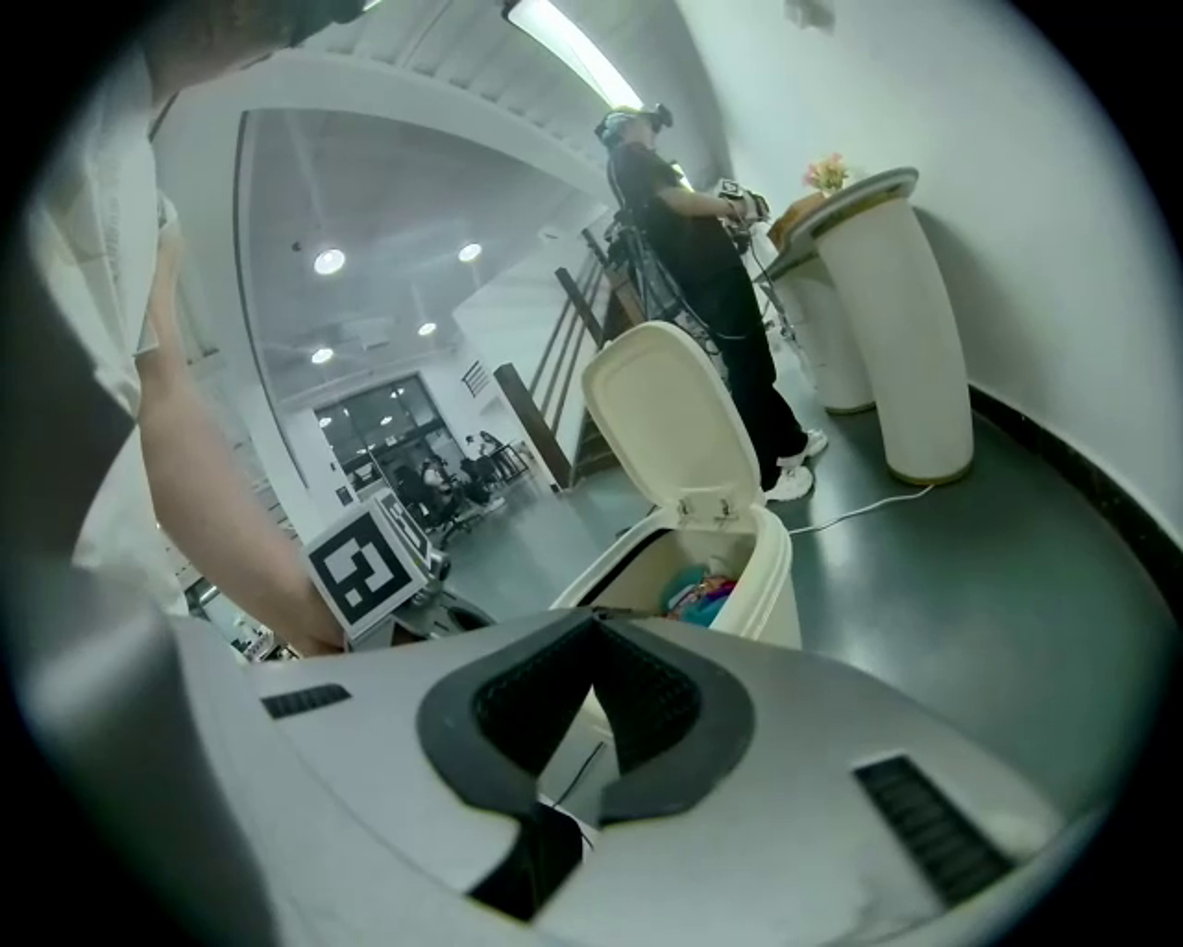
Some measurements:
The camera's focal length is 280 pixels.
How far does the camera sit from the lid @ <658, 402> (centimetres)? Approx. 32.4 cm
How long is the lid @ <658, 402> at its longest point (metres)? Approx. 0.247 m
